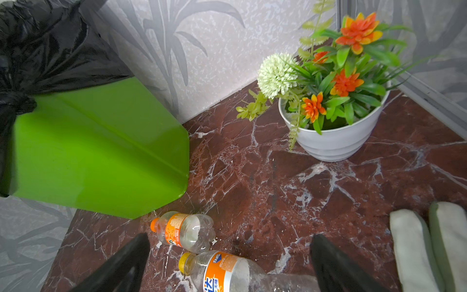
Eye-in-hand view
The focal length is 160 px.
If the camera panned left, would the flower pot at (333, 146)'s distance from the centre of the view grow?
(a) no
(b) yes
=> (b)
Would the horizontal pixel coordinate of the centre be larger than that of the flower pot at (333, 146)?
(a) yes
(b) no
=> (b)
